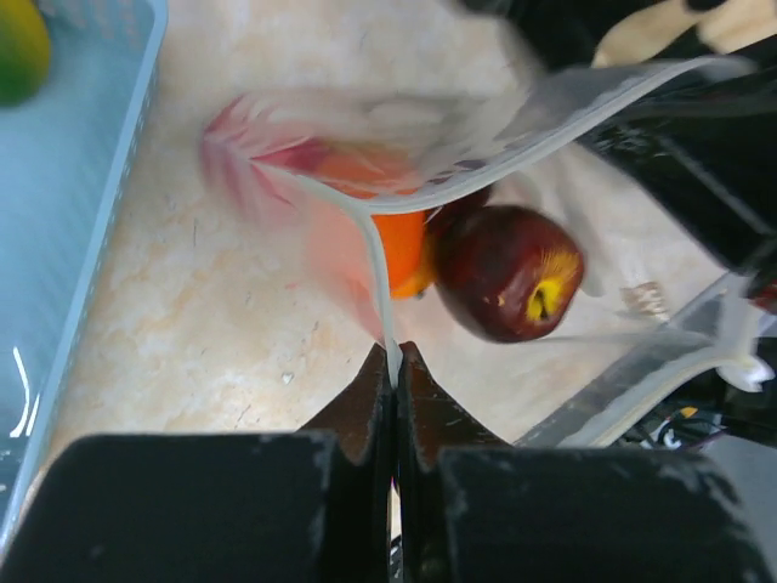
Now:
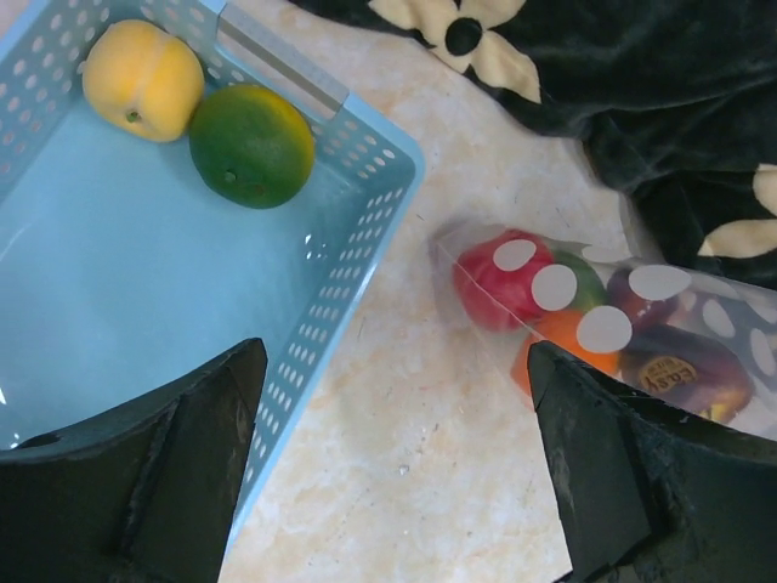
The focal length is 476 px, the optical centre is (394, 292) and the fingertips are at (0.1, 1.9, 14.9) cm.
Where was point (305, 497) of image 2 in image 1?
[175, 425]
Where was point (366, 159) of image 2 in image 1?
[117, 22]
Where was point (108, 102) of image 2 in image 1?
out of view
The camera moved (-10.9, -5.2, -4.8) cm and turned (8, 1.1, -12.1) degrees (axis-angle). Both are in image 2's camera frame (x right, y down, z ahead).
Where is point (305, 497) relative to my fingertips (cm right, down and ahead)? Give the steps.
In image 1: (175, 425)
Lens distortion: small
Without the rotation = (175, 425) rotated by (-8, -1.1, 12.1) degrees = (122, 447)
Parallax in x = 122 - 305 = -183 px
Pixels from centre = 122 - 394 = -272 px
Depth = (focal length * move right - pixels from centre * move ahead) / parallax = (476 * (-10.9) - (-272) * (-4.8)) / (-183) = (-5188.4 - 1305.6) / (-183) = -6494 / (-183) = 35.5 cm
Right of the camera = (x - centre x) * depth / focal length = (305 - 394) * 35.5 / 476 = -6.6 cm
Down from the camera = (y - centre y) * depth / focal length = (497 - 292) * 35.5 / 476 = 15.3 cm
Offset = (right, down, depth) - fingertips = (-6.6, 15.3, 35.5) - (0.1, 1.9, 14.9) = (-6.7, 13.4, 20.6) cm
If I closed now, would that point be between the fingertips? no
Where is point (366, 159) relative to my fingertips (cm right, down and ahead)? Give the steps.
In image 1: (117, 22)
Lens distortion: small
Without the rotation = (117, 22) rotated by (-8, -1.1, 12.1) degrees = (178, 53)
Parallax in x = 178 - 366 = -188 px
Pixels from centre = 178 - 394 = -216 px
Depth = (focal length * move right - pixels from centre * move ahead) / parallax = (476 * (-10.9) - (-216) * (-4.8)) / (-188) = (-5188.4 - 1036.8) / (-188) = -6225.2 / (-188) = 33.1 cm
Right of the camera = (x - centre x) * depth / focal length = (366 - 394) * 33.1 / 476 = -1.9 cm
Down from the camera = (y - centre y) * depth / focal length = (159 - 292) * 33.1 / 476 = -9.2 cm
Offset = (right, down, depth) - fingertips = (-1.9, -9.2, 33.1) - (0.1, 1.9, 14.9) = (-2.0, -11.1, 18.2) cm
If I closed now, would that point be between the fingertips? no
